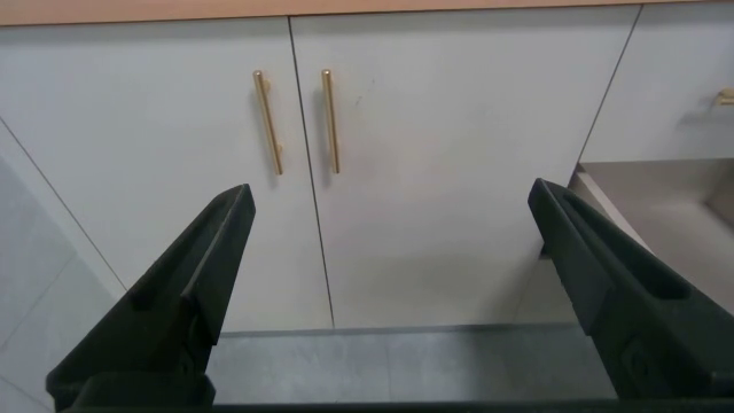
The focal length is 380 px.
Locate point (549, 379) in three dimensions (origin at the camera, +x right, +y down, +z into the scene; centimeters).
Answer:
(41.6, 37.9, 82.5)

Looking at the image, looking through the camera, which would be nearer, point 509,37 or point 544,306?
point 509,37

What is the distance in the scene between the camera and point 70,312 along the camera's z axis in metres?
0.62

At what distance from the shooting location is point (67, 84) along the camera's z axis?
1.428 feet

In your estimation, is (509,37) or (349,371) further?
(349,371)

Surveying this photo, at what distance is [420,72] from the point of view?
439mm

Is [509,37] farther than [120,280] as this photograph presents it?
No

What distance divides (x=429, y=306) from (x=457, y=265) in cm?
13.4

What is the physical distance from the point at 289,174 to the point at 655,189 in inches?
25.79

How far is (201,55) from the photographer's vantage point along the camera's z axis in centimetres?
41.7

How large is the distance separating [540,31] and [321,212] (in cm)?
37.3

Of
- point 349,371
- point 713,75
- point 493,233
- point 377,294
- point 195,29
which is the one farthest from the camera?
point 349,371

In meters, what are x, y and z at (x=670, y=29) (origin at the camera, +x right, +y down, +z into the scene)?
(0.349, -0.206, 0.418)

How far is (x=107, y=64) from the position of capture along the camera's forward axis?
42.0cm

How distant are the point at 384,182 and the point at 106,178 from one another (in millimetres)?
397

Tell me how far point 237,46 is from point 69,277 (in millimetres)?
504

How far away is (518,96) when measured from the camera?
466 millimetres

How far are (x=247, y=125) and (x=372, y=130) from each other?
0.16 metres

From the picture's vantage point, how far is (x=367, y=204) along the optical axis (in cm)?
57.3

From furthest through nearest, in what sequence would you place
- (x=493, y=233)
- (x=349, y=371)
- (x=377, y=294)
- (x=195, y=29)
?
(x=349, y=371) → (x=377, y=294) → (x=493, y=233) → (x=195, y=29)

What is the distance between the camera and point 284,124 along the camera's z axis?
1.565ft

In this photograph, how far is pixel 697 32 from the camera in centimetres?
42.2

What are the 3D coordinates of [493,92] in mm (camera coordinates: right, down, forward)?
(160, -146, 461)
